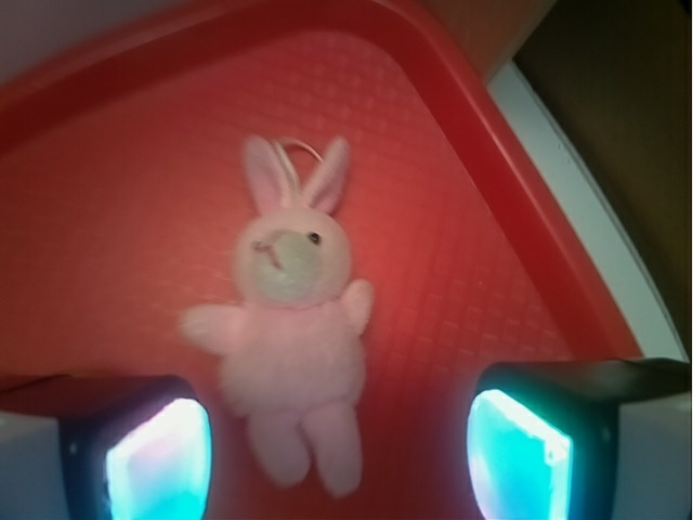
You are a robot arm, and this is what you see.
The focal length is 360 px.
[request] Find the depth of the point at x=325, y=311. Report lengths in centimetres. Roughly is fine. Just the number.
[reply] 10
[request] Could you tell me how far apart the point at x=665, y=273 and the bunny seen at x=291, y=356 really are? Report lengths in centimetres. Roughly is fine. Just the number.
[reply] 17
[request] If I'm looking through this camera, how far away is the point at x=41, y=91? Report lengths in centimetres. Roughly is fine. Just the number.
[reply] 12
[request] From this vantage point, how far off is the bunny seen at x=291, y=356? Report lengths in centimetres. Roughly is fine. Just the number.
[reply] 10
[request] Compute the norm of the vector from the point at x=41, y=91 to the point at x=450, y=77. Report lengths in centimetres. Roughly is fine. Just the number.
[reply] 15
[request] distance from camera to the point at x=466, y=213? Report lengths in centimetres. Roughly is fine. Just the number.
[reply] 14
